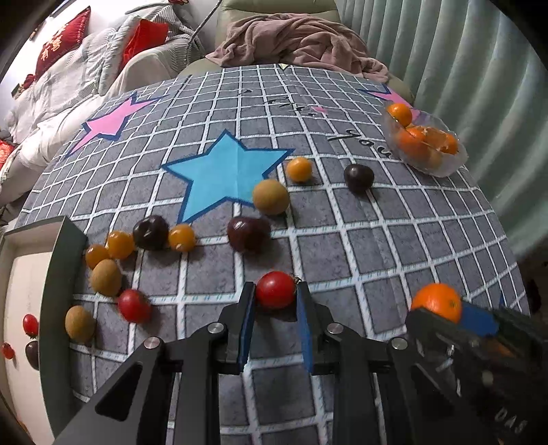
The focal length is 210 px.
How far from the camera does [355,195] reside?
0.576 feet

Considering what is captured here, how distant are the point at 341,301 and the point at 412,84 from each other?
1.042 metres

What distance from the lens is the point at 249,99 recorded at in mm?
275

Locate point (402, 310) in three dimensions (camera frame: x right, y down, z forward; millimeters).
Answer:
(89, 54, 123)

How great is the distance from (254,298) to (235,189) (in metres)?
0.097

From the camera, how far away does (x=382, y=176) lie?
19.5 centimetres

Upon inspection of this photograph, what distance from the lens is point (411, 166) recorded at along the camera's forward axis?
21.0 centimetres

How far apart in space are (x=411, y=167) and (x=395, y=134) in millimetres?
46

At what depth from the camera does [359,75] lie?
0.605 meters

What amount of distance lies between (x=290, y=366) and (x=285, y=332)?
0.021 meters

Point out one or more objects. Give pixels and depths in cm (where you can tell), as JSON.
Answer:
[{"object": "pink blanket", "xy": [294, 45]}, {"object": "red cherry tomato", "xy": [275, 290], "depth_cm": 11.1}, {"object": "dark-rimmed white tray", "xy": [65, 274]}]

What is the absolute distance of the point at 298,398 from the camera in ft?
0.311

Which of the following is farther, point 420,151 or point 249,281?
point 420,151

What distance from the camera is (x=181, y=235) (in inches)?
5.16

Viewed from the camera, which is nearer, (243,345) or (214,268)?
(243,345)

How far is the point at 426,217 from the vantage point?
0.170m

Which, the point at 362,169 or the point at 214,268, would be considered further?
the point at 362,169

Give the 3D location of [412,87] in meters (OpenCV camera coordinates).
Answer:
(0.611, -0.660, 0.629)
